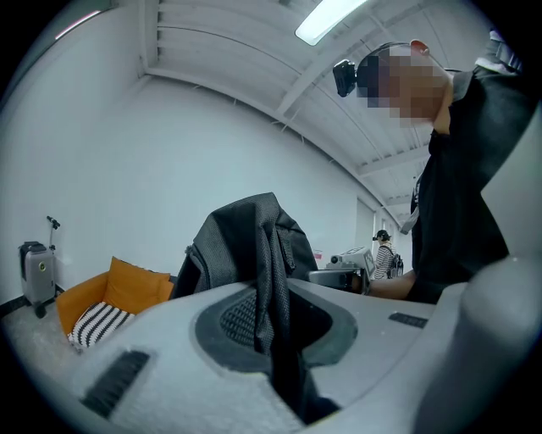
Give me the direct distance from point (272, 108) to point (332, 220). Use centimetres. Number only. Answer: 172.9
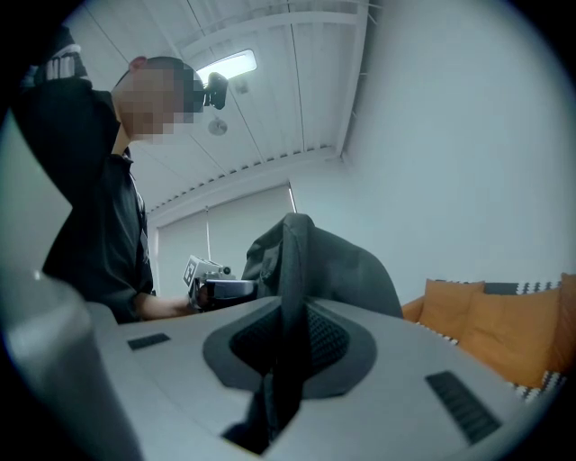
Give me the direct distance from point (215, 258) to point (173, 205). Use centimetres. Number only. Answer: 147.0
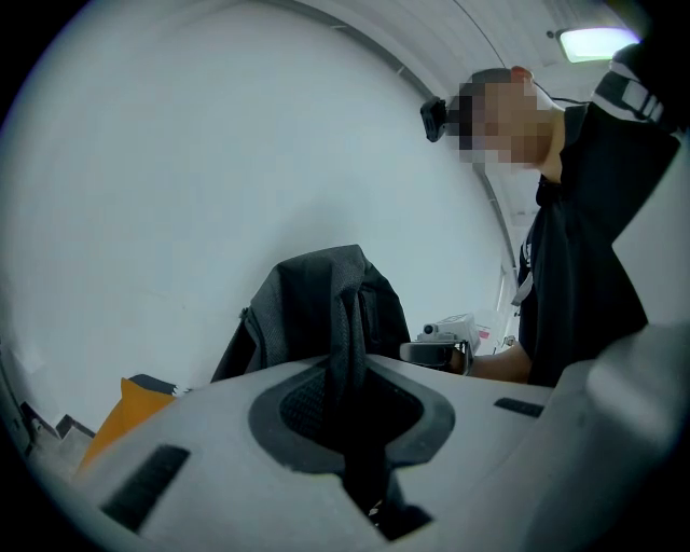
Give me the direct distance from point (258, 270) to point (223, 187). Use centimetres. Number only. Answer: 26.3
